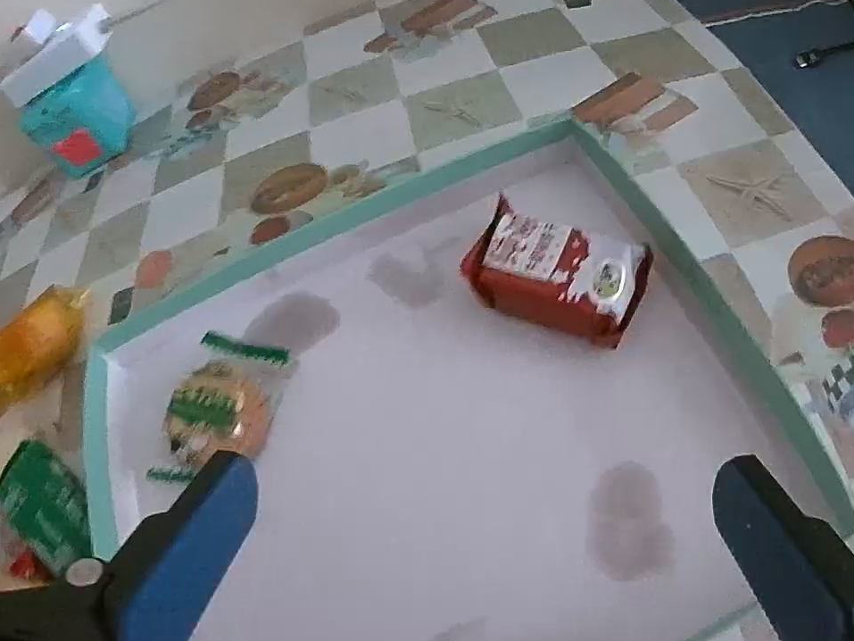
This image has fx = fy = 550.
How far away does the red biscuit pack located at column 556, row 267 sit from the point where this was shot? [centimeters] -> About 22.3 centimeters.
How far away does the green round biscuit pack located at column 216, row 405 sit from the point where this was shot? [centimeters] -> About 21.9 centimeters.
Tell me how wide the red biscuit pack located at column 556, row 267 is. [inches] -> The red biscuit pack located at column 556, row 267: about 1.7 inches.
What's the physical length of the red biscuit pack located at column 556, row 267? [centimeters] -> It's about 7.3 centimeters long.
